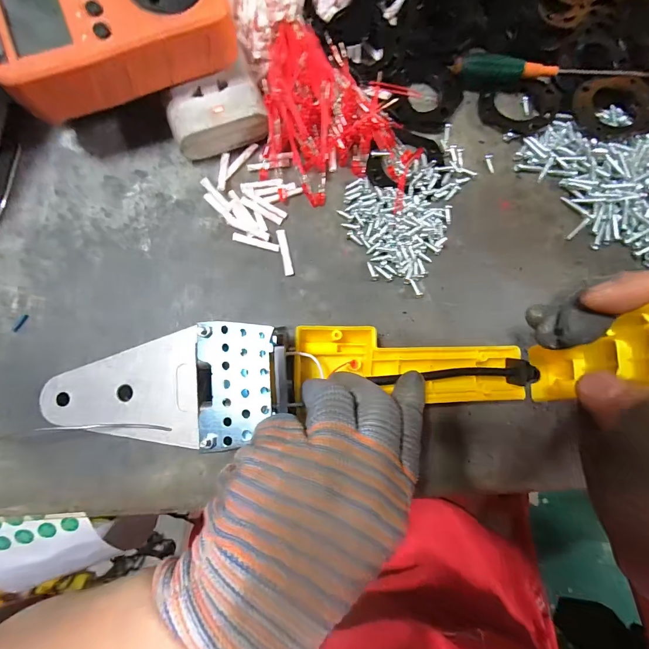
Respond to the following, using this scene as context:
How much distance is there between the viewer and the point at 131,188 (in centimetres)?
22.6

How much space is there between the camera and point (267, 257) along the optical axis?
227 millimetres

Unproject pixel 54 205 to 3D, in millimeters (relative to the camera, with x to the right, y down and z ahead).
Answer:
(-176, -77, 217)

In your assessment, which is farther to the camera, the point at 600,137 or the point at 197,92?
the point at 600,137

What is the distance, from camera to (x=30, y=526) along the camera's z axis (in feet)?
0.64

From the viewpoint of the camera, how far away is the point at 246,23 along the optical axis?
234 mm

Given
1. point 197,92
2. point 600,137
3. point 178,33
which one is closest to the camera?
point 178,33

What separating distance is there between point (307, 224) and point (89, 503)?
221mm

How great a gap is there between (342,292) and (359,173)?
0.09 meters

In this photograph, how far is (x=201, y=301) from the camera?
8.63 inches

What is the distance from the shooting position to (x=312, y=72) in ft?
0.74

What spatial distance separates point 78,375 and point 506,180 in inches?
12.55

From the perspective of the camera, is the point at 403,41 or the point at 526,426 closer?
the point at 526,426

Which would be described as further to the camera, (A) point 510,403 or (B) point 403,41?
(B) point 403,41

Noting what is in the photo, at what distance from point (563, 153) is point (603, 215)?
0.181 ft

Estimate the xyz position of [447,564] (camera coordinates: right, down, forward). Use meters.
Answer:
(0.098, 0.192, 0.266)

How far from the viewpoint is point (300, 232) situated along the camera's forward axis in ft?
0.76

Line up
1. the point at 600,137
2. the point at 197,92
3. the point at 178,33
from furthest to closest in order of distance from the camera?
the point at 600,137
the point at 197,92
the point at 178,33

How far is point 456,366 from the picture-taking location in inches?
8.55

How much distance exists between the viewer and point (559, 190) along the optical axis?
257mm

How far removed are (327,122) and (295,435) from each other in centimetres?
20.1

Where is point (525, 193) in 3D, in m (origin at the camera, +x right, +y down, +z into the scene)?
(0.153, -0.100, 0.254)
